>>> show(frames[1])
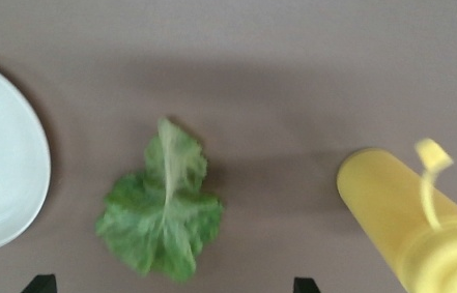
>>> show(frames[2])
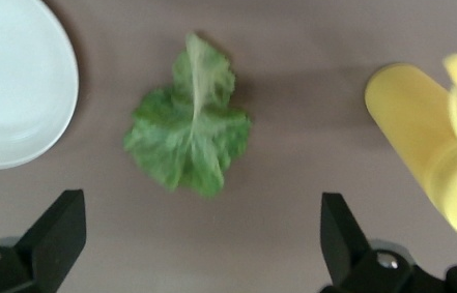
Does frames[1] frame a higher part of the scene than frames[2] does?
Yes.
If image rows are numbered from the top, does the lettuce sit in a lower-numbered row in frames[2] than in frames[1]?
Yes.
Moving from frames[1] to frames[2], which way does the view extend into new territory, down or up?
Down.
